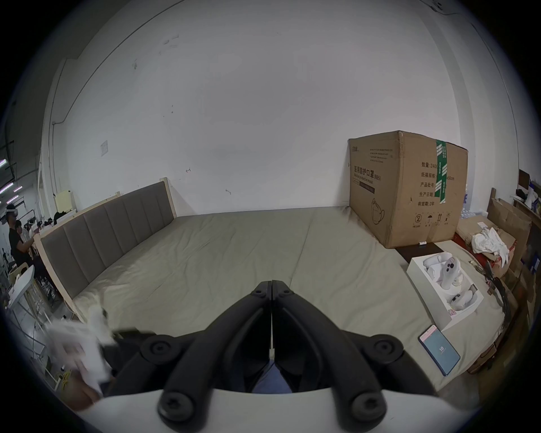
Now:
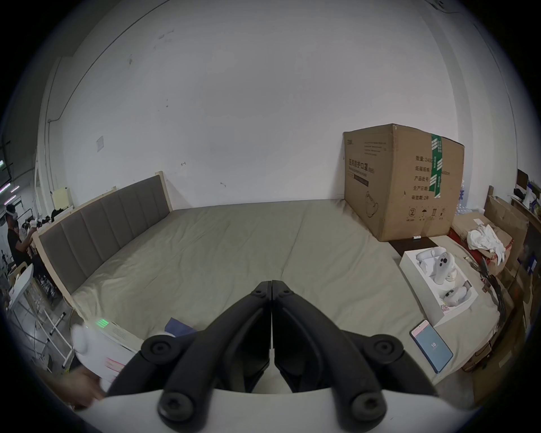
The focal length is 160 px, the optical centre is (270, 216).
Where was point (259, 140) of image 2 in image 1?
[265, 147]
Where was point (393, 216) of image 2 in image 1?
[399, 223]
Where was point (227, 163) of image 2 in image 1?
[232, 170]
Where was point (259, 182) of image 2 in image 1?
[264, 190]
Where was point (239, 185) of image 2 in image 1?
[245, 192]
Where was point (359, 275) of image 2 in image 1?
[367, 282]
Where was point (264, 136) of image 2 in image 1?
[269, 143]
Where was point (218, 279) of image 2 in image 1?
[225, 287]
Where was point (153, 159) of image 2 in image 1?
[158, 166]
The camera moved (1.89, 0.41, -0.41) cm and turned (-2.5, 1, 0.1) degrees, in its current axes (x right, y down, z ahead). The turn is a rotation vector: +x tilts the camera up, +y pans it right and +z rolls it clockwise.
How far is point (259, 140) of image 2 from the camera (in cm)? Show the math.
Same point in image 1: (265, 147)
Lens distortion: too large to triangulate
Depth ~ 104.6 cm
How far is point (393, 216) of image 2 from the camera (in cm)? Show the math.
Same point in image 1: (399, 223)
Lens distortion: too large to triangulate
Depth ~ 54.7 cm
